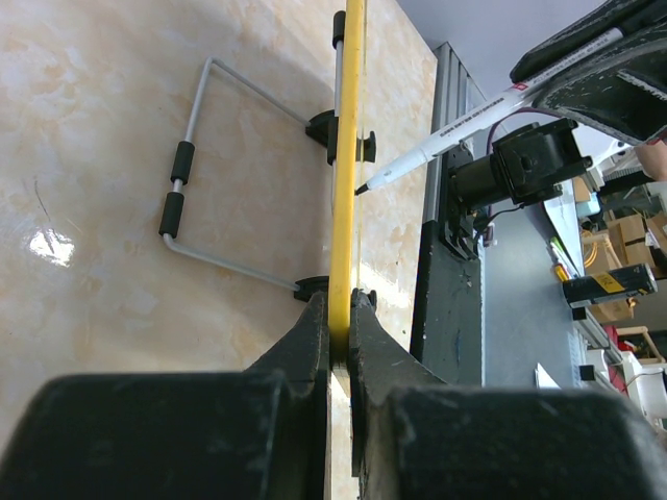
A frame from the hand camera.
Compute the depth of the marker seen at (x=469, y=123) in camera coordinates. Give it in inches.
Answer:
Around 6.8 inches
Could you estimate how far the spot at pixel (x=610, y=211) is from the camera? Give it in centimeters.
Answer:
Around 447.2 centimeters
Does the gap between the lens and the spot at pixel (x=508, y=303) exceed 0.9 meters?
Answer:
No
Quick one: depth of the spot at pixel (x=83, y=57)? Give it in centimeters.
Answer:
Around 22.9 centimeters
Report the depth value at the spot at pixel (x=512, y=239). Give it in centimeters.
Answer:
Around 67.6 centimeters
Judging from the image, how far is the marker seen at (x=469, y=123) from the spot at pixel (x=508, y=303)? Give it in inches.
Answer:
Around 18.7 inches
